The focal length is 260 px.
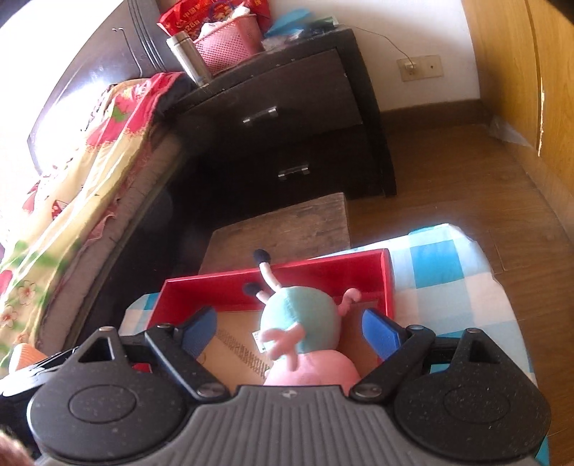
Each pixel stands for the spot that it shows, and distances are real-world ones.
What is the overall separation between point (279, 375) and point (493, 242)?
586mm

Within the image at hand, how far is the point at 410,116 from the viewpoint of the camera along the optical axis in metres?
0.845

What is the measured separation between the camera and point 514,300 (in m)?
0.390

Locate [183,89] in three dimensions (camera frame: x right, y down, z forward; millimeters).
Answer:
(-316, -480, 653)

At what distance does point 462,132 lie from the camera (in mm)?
785

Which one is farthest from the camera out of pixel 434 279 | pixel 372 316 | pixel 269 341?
pixel 434 279

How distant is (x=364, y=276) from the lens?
0.815ft

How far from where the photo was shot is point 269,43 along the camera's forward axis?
605 millimetres

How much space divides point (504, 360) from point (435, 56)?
1028 mm

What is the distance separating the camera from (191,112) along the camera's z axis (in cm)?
59.9

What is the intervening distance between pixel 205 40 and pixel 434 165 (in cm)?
80.3

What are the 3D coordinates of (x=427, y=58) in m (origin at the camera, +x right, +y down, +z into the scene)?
(0.486, -0.670, 0.664)

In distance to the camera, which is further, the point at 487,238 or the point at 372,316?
the point at 487,238

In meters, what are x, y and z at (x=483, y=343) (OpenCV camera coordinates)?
(0.066, 0.032, 0.069)

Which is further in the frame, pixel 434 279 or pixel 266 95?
pixel 266 95

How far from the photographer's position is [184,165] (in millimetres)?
700

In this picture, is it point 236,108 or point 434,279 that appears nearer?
point 434,279

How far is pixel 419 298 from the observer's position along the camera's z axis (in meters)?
0.244

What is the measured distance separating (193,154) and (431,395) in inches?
31.03

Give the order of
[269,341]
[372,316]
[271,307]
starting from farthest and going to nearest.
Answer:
1. [271,307]
2. [269,341]
3. [372,316]

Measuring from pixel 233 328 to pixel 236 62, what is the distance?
0.722 m

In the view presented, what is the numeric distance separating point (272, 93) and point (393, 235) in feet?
1.472

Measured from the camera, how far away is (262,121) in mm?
595
